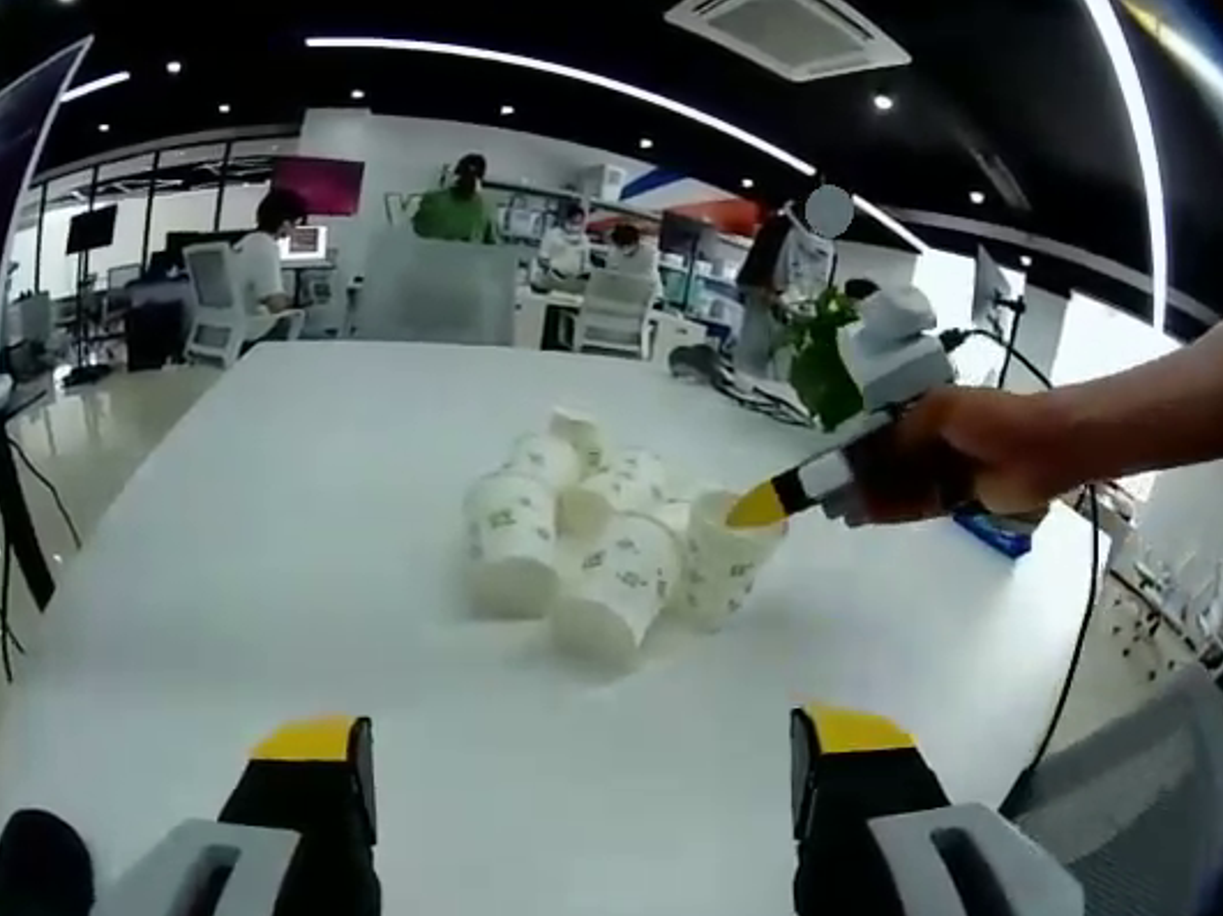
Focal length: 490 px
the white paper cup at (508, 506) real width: 5.5 cm.
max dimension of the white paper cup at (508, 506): 10.0 cm.
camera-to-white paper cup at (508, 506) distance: 32.3 cm.
